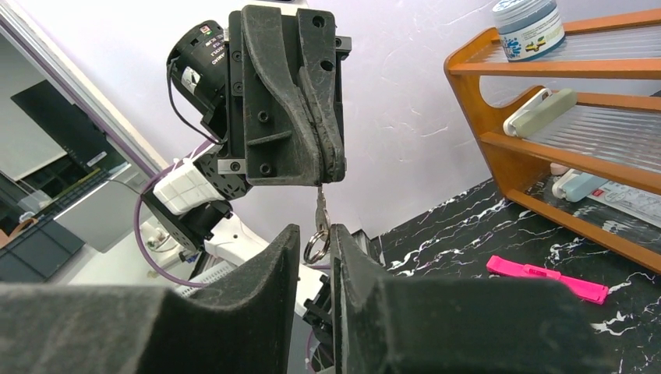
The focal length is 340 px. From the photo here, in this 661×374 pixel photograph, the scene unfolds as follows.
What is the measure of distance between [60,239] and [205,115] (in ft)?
8.361

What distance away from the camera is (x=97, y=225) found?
36.38 inches

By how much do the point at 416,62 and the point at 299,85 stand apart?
1.879 ft

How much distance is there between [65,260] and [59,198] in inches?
25.07

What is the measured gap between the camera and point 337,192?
0.808 meters

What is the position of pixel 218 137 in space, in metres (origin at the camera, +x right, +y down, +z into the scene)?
(-0.104, -0.049, 0.311)

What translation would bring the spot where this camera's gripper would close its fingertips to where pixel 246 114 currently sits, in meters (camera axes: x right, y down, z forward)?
(-0.040, -0.061, 0.041)

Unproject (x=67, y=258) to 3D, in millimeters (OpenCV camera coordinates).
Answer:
(-1712, 440, 2170)

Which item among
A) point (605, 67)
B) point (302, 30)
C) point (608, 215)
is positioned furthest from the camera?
point (608, 215)

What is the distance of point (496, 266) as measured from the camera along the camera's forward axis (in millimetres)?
541

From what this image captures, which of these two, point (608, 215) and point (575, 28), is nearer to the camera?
point (575, 28)

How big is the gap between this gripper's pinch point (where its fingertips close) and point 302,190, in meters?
0.657

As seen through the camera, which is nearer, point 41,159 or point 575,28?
point 575,28

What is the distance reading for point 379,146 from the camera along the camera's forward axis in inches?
29.83

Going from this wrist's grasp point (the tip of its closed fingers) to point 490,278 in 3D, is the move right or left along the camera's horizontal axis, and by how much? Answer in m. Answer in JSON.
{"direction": "right", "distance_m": 0.024}

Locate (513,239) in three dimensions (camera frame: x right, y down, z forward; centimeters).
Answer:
(31.6, 8.5, 58.2)

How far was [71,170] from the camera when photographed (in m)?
2.888

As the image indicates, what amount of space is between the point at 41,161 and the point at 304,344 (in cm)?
306.8

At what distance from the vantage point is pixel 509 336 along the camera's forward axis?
30mm

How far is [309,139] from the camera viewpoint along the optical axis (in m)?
0.141

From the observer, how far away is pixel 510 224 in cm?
61.1

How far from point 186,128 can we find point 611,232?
2.557ft

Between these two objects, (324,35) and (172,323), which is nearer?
(172,323)

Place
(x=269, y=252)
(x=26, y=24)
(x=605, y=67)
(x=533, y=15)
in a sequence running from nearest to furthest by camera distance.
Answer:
(x=269, y=252) → (x=605, y=67) → (x=533, y=15) → (x=26, y=24)

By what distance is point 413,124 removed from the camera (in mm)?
735

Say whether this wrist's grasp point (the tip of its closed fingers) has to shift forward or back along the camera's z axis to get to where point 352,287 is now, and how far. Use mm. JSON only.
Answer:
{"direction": "back", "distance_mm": 74}

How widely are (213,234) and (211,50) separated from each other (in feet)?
1.090
